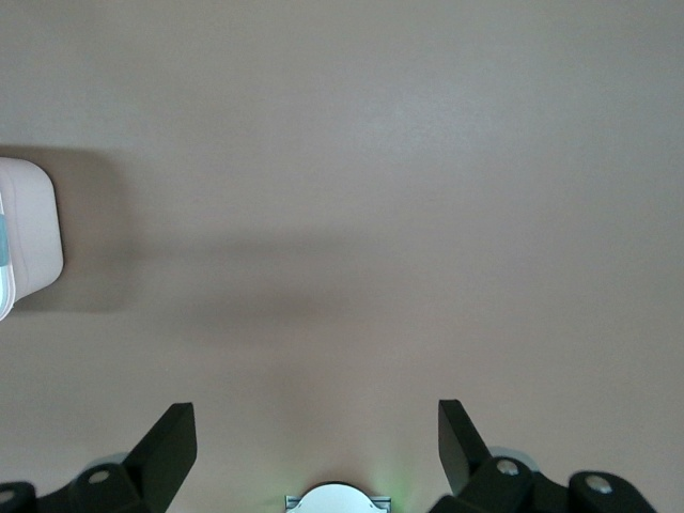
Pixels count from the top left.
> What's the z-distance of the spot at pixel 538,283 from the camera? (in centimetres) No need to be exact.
about 64cm
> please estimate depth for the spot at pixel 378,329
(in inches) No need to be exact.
about 26in
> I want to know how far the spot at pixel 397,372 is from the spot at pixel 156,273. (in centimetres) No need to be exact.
about 42cm
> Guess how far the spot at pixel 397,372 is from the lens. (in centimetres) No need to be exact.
about 68cm
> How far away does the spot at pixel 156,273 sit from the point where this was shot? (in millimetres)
about 656mm
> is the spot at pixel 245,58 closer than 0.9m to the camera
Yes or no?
yes
